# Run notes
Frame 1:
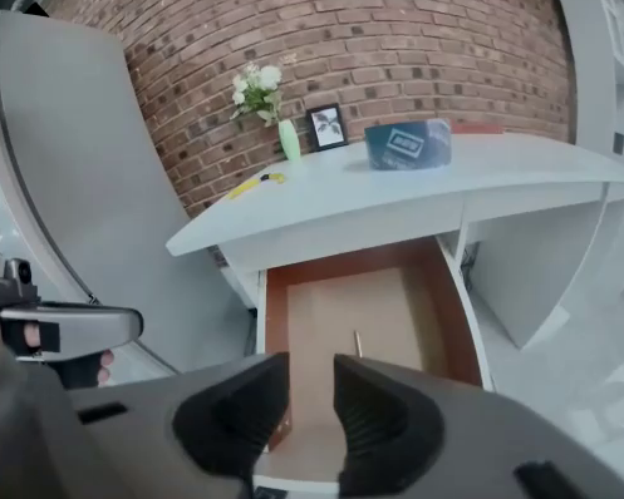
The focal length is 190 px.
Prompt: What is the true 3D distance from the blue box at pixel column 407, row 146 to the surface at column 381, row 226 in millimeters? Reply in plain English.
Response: Measured in 3D, the distance from the blue box at pixel column 407, row 146 to the surface at column 381, row 226 is 92 millimeters.

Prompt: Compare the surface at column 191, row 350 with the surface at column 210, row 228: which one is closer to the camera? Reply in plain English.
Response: Between the surface at column 191, row 350 and the surface at column 210, row 228, the one that comes first in depth is the surface at column 210, row 228.

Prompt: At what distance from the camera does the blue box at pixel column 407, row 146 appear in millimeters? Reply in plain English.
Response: The blue box at pixel column 407, row 146 has a depth from the camera of 150 millimeters.

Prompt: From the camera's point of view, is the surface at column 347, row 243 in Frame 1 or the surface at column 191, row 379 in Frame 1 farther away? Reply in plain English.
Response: Between the surface at column 191, row 379 in Frame 1 and the surface at column 347, row 243 in Frame 1, the greater distance from the camera belongs to the surface at column 347, row 243 in Frame 1.

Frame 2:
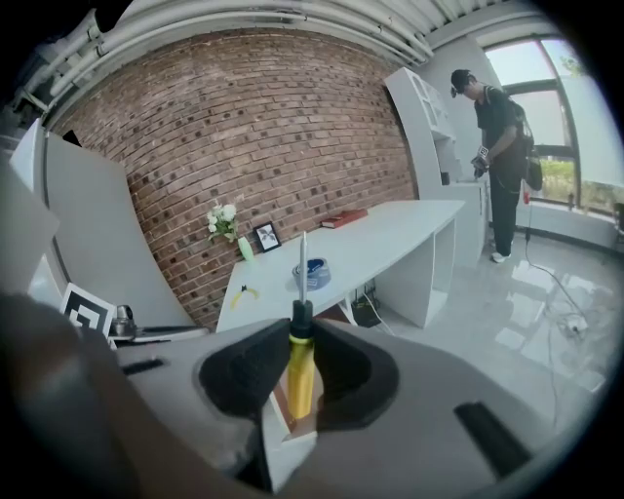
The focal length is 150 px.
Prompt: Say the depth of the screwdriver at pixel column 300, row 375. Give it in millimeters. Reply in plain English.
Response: Along the camera's viewing axis, the screwdriver at pixel column 300, row 375 is 101 millimeters out.

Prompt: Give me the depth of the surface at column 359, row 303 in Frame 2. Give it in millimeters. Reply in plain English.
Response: The camera is separated from the surface at column 359, row 303 in Frame 2 by 1025 millimeters.

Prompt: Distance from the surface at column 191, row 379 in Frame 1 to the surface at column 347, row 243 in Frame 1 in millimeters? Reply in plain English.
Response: The surface at column 347, row 243 in Frame 1 and the surface at column 191, row 379 in Frame 1 sit about 201 millimeters from each other.

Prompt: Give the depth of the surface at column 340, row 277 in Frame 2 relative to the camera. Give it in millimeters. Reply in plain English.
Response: The camera sees the surface at column 340, row 277 in Frame 2 at a depth of 355 millimeters.

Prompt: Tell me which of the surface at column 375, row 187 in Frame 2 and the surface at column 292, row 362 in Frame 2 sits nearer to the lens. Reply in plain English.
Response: In the comparison between the surface at column 375, row 187 in Frame 2 and the surface at column 292, row 362 in Frame 2, the closer to the camera is the surface at column 292, row 362 in Frame 2.

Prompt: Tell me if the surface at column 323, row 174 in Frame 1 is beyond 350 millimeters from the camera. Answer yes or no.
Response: No

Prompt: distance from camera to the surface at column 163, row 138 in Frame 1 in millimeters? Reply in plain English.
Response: The surface at column 163, row 138 in Frame 1 is at a depth of 583 millimeters.

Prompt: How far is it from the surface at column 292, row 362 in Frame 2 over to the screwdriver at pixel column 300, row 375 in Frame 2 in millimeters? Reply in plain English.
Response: The straight-line distance between the surface at column 292, row 362 in Frame 2 and the screwdriver at pixel column 300, row 375 in Frame 2 is 16 millimeters.

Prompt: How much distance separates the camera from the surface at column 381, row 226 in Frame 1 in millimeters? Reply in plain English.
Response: From where the picture was taken, the surface at column 381, row 226 in Frame 1 is about 214 millimeters away.

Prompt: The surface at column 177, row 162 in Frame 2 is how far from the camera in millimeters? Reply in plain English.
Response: The surface at column 177, row 162 in Frame 2 is at a depth of 563 millimeters.

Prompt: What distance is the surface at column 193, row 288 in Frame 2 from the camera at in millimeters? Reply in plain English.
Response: From the lens, the surface at column 193, row 288 in Frame 2 is about 724 millimeters away.

